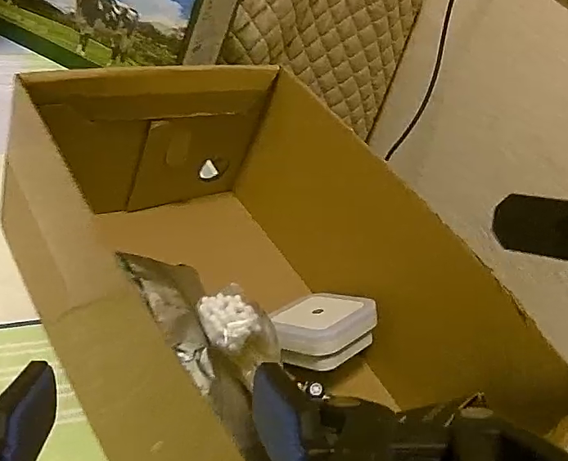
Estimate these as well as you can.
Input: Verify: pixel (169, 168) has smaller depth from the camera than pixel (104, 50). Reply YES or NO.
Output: YES
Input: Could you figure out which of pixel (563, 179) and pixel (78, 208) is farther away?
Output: In this photo, of pixel (563, 179) and pixel (78, 208), the more distant one is pixel (563, 179).
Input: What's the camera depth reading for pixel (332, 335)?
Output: The distance from the camera to pixel (332, 335) is 37.8cm.
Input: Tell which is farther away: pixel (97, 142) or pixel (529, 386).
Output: Of the pair pixel (97, 142) and pixel (529, 386), the one farther out is pixel (97, 142).
